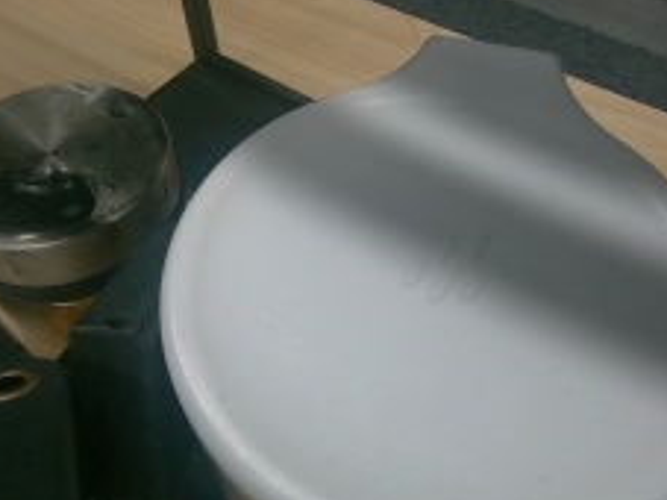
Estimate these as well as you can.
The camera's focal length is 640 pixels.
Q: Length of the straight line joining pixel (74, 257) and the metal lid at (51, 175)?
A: 2.1 centimetres
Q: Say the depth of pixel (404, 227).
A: 7.9 centimetres
